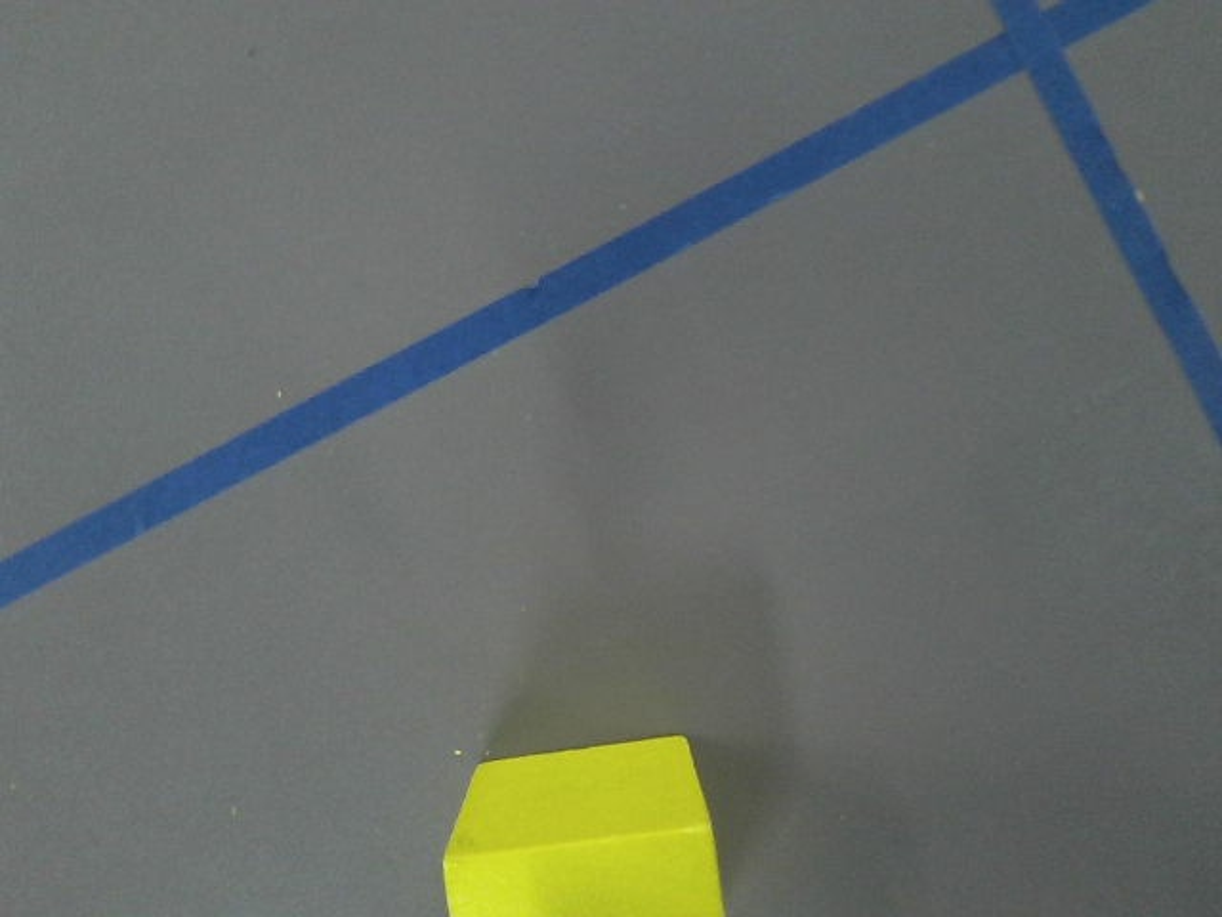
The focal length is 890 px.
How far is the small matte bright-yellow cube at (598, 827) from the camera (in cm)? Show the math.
Real span ≈ 4.5 cm
Opposite edges: (455, 827), (711, 827)
Span in the image = 711 - 455 = 256 px
Distance = focal length * real span / span in the image = 890 * 4.5 / 256 = 15.6 cm
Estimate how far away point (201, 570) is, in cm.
18.8
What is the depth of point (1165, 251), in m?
0.185
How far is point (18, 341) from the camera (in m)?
0.184
